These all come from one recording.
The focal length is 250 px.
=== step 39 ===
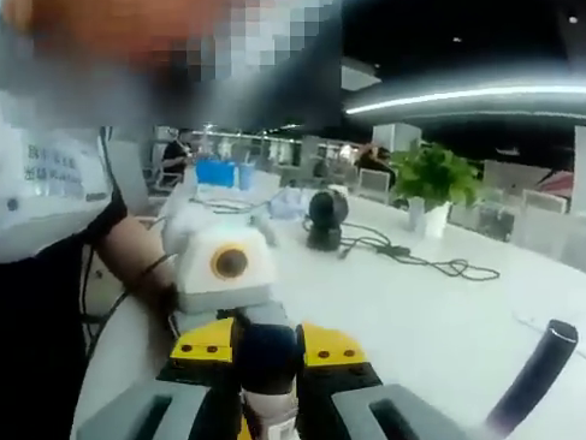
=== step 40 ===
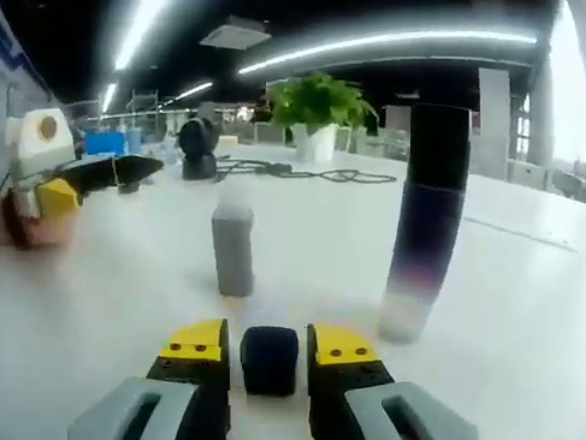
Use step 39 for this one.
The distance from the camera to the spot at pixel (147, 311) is 26.6 cm.
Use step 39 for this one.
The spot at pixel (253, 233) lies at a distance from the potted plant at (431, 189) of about 70.1 cm.
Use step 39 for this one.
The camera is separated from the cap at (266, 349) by 8.6 cm.
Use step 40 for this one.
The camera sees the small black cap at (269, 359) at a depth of 8.8 cm.
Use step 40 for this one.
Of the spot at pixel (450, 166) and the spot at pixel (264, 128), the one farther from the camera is the spot at pixel (264, 128).
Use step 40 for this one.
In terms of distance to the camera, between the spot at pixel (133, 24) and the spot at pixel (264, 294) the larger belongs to the spot at pixel (133, 24).
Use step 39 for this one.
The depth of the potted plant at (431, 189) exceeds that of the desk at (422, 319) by 38.7 cm.
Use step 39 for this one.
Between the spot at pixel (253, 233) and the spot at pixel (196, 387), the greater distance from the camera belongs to the spot at pixel (253, 233).
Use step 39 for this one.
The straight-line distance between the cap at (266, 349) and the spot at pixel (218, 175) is 138.6 cm.
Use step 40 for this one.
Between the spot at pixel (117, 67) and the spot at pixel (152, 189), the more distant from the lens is the spot at pixel (117, 67).
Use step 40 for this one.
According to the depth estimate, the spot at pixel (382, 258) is 22.4 cm from the camera.
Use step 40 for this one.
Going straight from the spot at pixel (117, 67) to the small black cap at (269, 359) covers 537.6 cm.
